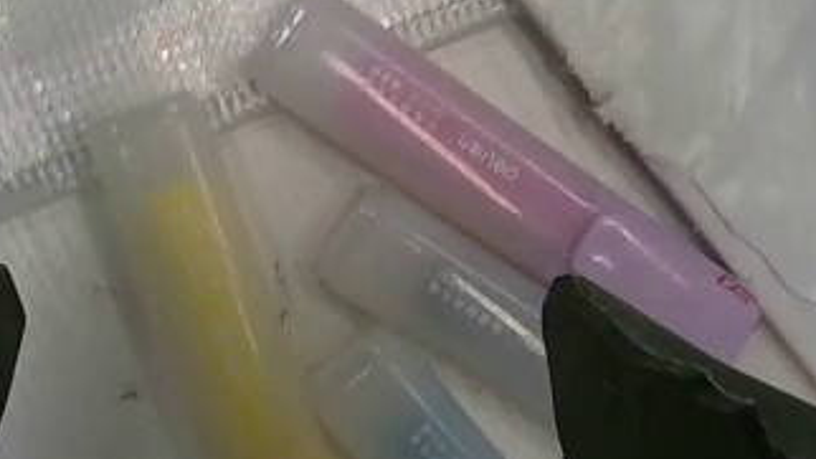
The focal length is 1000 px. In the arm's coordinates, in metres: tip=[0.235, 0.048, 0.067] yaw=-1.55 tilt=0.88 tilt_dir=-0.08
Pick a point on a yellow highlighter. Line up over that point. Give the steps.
Yellow highlighter: at (186, 242)
Going straight down, the gripper lands at: (258, 267)
Error right in the image ~ -0.014 m
Error up in the image ~ 0.005 m
Image right, in the arm's axes = (cos(yaw), sin(yaw)) = (cos(-1.55), sin(-1.55)) = (0.021, -1.000)
Image up, in the arm's axes = (-sin(yaw), cos(yaw)) = (1.000, 0.021)
Move = error right * image right + error up * image up = -0.014 * (0.021, -1.000) + 0.005 * (1.000, 0.021) = (0.005, 0.014) m
New position = tip + move = (0.235, 0.048) + (0.005, 0.014) = (0.240, 0.062) m
Length of the move = sqrt(0.005**2 + 0.014**2) = 0.015 m
Already lined up (within 0.02 m)? 0.015 < 0.02, so yes
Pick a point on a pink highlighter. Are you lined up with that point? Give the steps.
Pink highlighter: at (328, 64)
Going straight down, the gripper lands at: (258, 267)
Error right in the image ~ 0.014 m
Error up in the image ~ 0.040 m
Image right, in the arm's axes = (cos(yaw), sin(yaw)) = (cos(-1.55), sin(-1.55)) = (0.021, -1.000)
Image up, in the arm's axes = (-sin(yaw), cos(yaw)) = (1.000, 0.021)
Move = error right * image right + error up * image up = 0.014 * (0.021, -1.000) + 0.040 * (1.000, 0.021) = (0.040, -0.013) m
New position = tip + move = (0.235, 0.048) + (0.040, -0.013) = (0.275, 0.035) m
Length of the move = sqrt(0.040**2 + (-0.013)**2) = 0.042 m
Lined up (within 0.02 m)? 0.042 >= 0.02, so no
